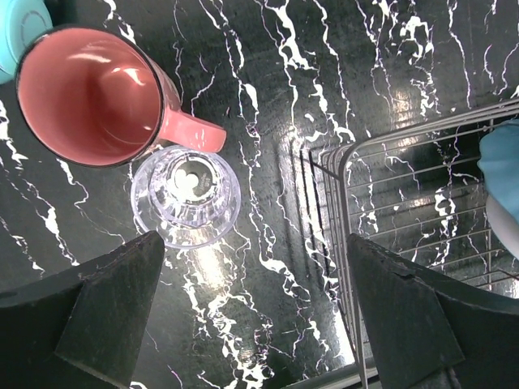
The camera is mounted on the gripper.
fingers to the round pink mug seen at (98,101) forward along the tool axis (centimetres) ... 17.4
sideways alignment to the round pink mug seen at (98,101) (centimetres) ... 15.0 to the left
